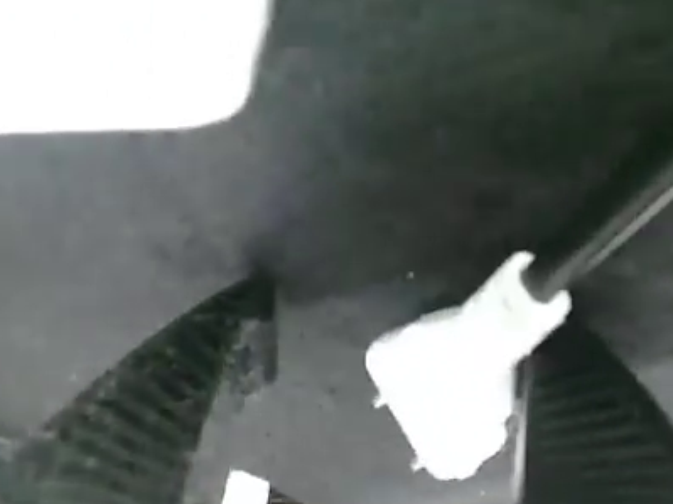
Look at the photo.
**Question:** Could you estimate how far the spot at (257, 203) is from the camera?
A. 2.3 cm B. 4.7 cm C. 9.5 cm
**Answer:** C

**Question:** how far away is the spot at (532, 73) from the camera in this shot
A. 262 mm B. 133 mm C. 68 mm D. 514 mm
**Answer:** C

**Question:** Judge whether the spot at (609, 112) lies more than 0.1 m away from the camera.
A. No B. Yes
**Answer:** A

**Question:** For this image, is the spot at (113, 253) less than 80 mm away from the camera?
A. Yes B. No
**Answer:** B

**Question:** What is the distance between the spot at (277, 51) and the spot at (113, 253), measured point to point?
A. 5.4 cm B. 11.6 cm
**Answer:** A

